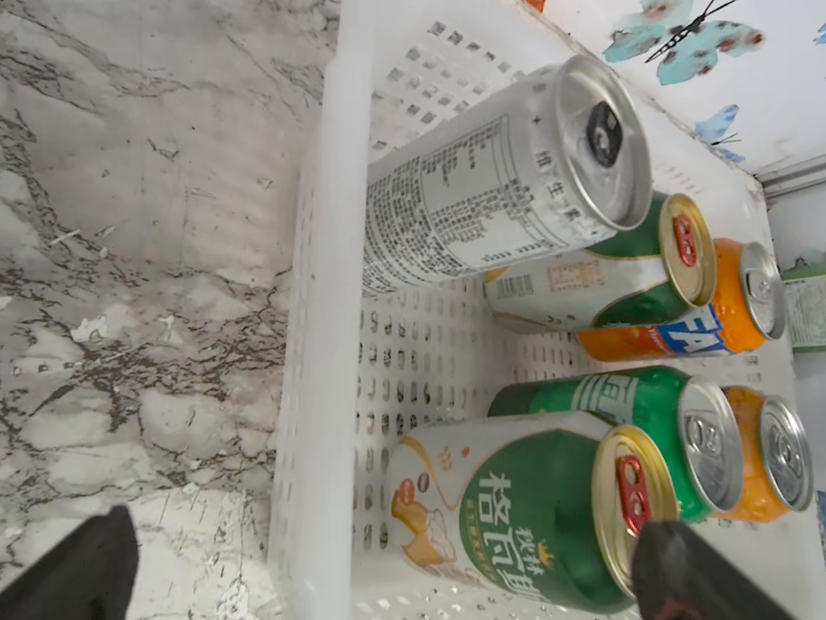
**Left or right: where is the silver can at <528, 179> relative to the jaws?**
Right, I think.

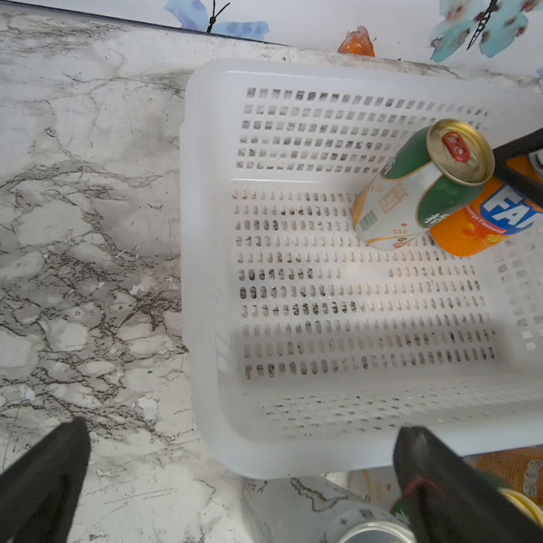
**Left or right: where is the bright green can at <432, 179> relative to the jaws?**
Right, I think.

